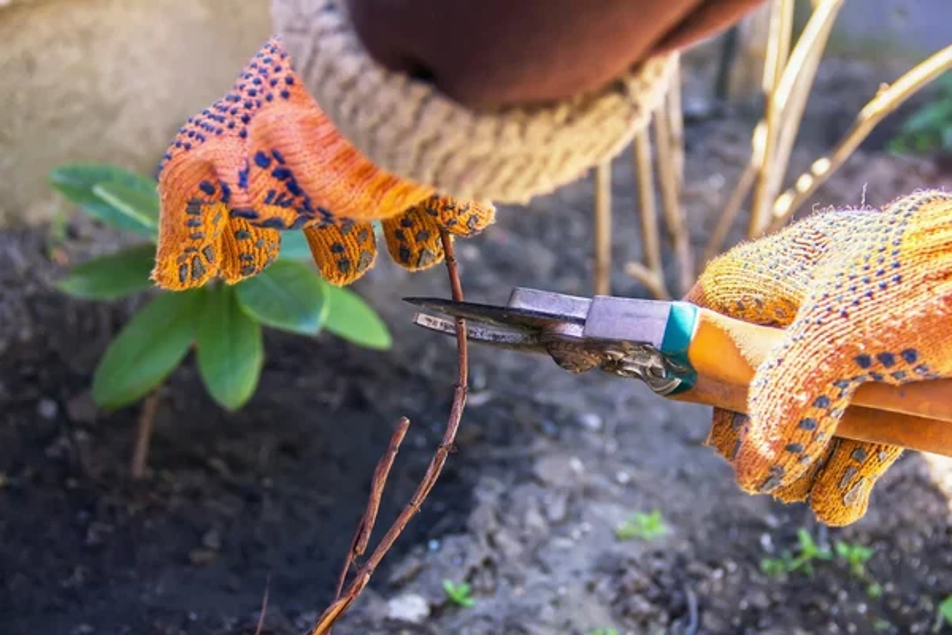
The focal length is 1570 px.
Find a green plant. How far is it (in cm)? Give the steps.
Location: (195, 308)
Edge pixels: (49, 181), (386, 346)
Size in the image = sqrt((386 - 49)^2 + (346 - 181)^2) = 375 px
Real size: about 24.1 cm
Depth = focal length * real size / size in the image = 1570 * 24.1 / 375 = 100.9 cm
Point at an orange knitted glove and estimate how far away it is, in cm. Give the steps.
Location: (286, 189)
Edge pixels: (162, 170), (489, 221)
Size in the image = sqrt((489 - 162)^2 + (221 - 170)^2) = 331 px
Real size: about 13.5 cm
Depth = focal length * real size / size in the image = 1570 * 13.5 / 331 = 64.0 cm
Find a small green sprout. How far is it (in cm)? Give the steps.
Location: (798, 561)
Edge pixels: (762, 570), (829, 550)
Size in the image = sqrt((829 - 762)^2 + (570 - 550)^2) = 70 px
Real size: about 4.6 cm
Depth = focal length * real size / size in the image = 1570 * 4.6 / 70 = 103.2 cm
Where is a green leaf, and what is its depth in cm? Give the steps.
Location: (229, 350)
Edge pixels: (221, 286), (235, 408)
Size in the image = sqrt((235 - 221)^2 + (408 - 286)^2) = 123 px
Real size: about 7.9 cm
Depth = focal length * real size / size in the image = 1570 * 7.9 / 123 = 100.8 cm
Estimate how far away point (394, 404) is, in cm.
114.5
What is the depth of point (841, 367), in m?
0.667
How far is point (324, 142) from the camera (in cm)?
61.3
